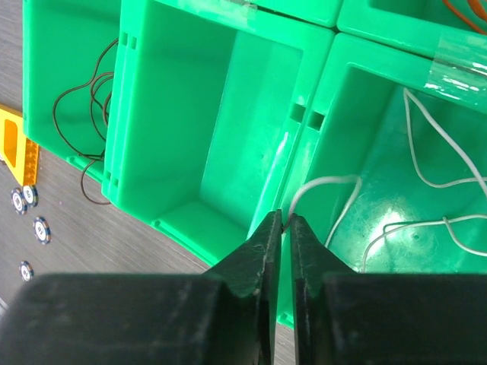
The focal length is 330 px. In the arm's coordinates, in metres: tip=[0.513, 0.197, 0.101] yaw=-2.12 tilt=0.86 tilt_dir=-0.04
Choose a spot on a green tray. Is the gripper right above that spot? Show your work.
Green tray: at (219, 71)
Spot straight below the gripper: (324, 203)
Gap right in the image ~ -0.096 m
Gap up in the image ~ 0.083 m
Image right, in the arm's axes = (cos(yaw), sin(yaw)) = (cos(-2.12), sin(-2.12)) = (-0.522, -0.853)
Image up, in the arm's axes = (-sin(yaw), cos(yaw)) = (0.853, -0.522)
Move = gap right * image right + gap up * image up = -0.096 * (-0.522, -0.853) + 0.083 * (0.853, -0.522) = (0.121, 0.039) m
Goal = tip + move = (0.513, 0.197) + (0.121, 0.039) = (0.634, 0.236) m
Distance to move = sqrt(0.121**2 + 0.039**2) = 0.127 m
Lined up (within 0.02 m)? 0.127 >= 0.02, so no
